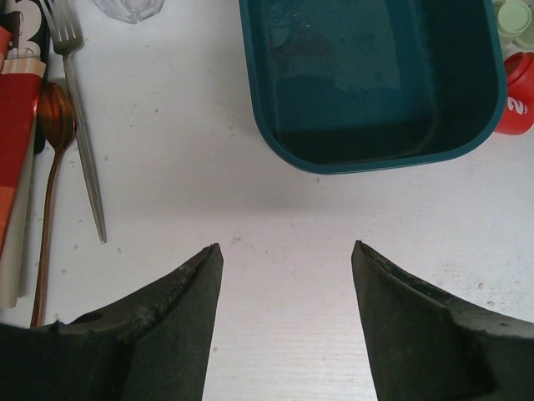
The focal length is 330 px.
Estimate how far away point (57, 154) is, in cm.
27.7
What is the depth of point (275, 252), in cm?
26.8
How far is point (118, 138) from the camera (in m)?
0.281
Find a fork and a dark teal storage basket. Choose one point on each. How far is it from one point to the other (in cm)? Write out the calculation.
Fork: at (62, 20), depth ≈ 28.6 cm
Dark teal storage basket: at (364, 83), depth ≈ 27.5 cm
Difference across the image ≈ 27.0 cm
Depth difference = 28.6 − 27.5 = 1.1 cm
Total distance = √(difference across the image² + depth difference²) = √(27.0² + 1.1²) = 27.0 cm
